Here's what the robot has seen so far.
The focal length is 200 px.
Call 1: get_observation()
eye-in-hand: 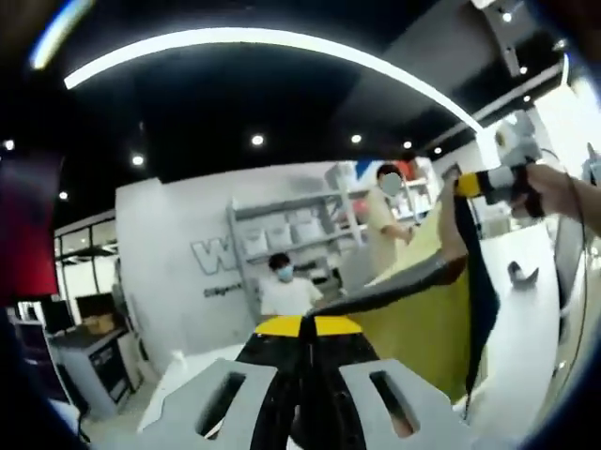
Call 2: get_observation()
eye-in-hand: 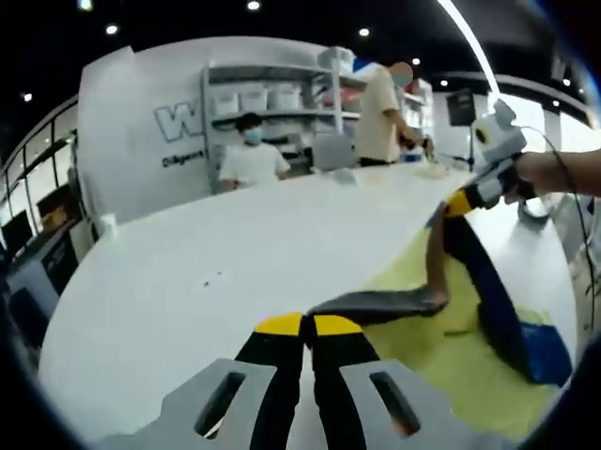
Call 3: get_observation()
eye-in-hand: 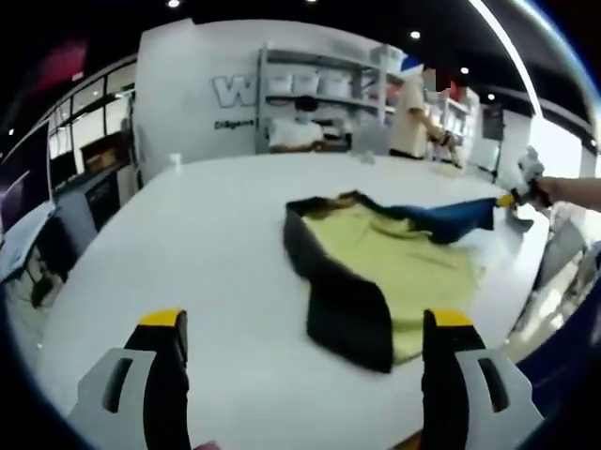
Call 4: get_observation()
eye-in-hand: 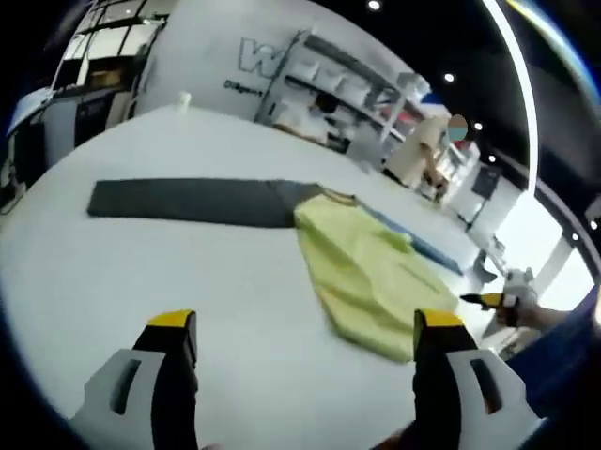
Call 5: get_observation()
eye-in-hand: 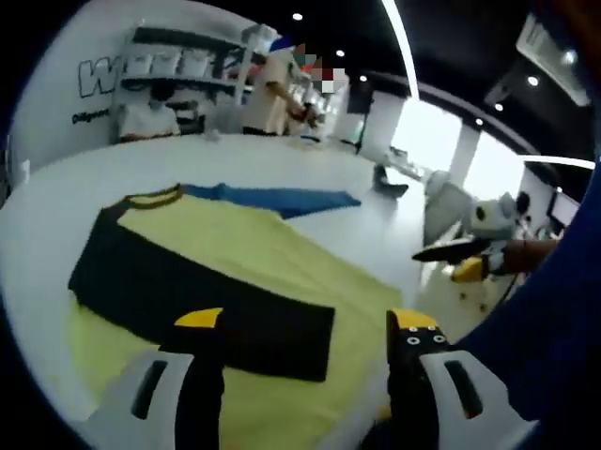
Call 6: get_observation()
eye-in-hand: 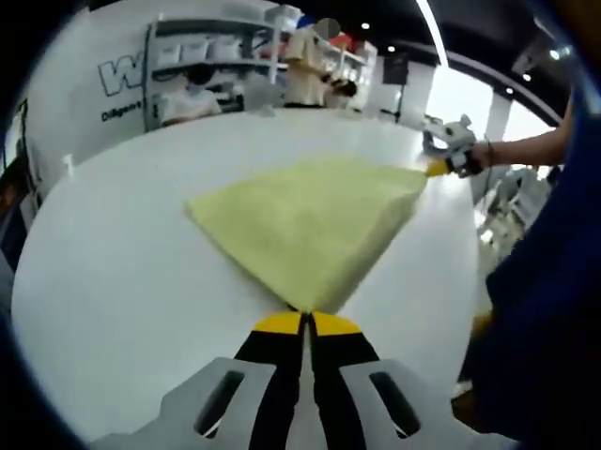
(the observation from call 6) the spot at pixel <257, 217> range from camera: 22 centimetres
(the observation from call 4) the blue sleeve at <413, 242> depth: 46 centimetres
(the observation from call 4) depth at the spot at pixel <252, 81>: 204 centimetres
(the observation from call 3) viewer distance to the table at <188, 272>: 27 centimetres
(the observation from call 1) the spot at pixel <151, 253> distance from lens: 204 centimetres
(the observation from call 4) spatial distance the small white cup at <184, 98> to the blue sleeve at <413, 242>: 104 centimetres
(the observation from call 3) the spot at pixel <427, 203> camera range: 57 centimetres
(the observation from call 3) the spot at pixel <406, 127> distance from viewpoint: 130 centimetres
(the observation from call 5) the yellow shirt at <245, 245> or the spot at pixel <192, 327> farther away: The yellow shirt at <245, 245>
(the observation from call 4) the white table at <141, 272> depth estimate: 14 centimetres
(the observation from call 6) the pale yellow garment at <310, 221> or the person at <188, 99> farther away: The person
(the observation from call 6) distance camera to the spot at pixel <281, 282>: 16 centimetres
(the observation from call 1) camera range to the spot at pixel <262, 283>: 213 centimetres
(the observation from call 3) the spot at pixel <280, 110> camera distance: 241 centimetres
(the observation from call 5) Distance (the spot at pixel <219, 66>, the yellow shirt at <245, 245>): 327 centimetres
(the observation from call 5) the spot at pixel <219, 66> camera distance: 209 centimetres
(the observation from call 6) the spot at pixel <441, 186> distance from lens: 43 centimetres
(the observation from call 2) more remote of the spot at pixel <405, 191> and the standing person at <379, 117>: The standing person at <379, 117>
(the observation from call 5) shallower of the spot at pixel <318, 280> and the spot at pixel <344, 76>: The spot at pixel <318, 280>
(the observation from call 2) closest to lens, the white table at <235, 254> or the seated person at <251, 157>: The white table
